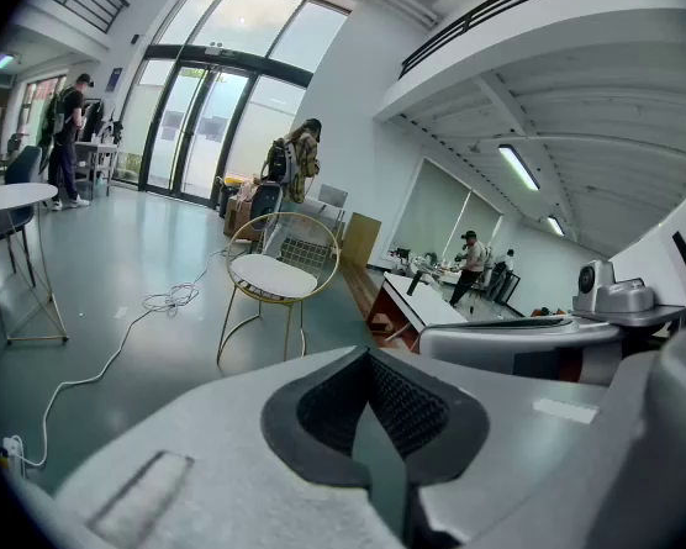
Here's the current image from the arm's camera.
Operator: How far is the cushion at (273, 276) from where the picture was taken? [feet]
Robot: 2.6ft
Operator: Tell me the distance between the spot at (358, 214) and the cushion at (273, 276). [feet]
Robot: 8.2ft
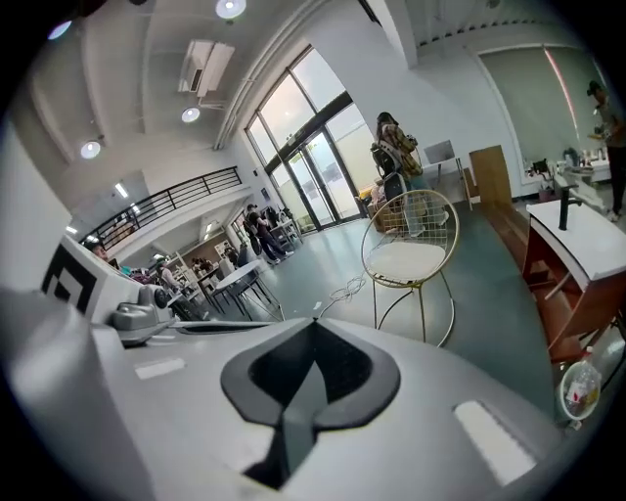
Operator: How far is the cushion at (406, 258) from where the picture was taken? [feet]
Robot: 2.1ft
Operator: Tell me the distance between the cushion at (406, 258) and the spot at (286, 152). [feet]
Robot: 13.8ft
